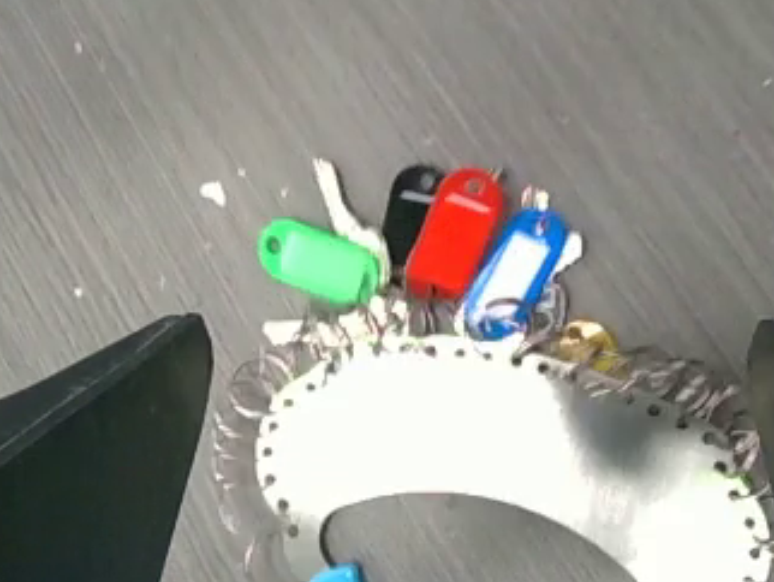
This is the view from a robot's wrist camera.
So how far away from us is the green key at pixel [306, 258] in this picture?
33.4 cm
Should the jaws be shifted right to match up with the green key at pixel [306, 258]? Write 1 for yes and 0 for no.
0
